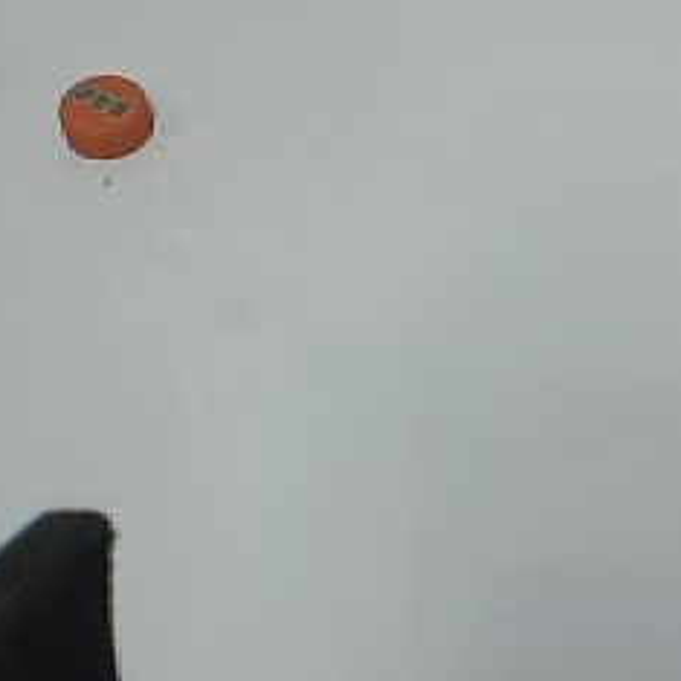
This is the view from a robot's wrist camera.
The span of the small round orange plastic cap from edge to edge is 3 cm.
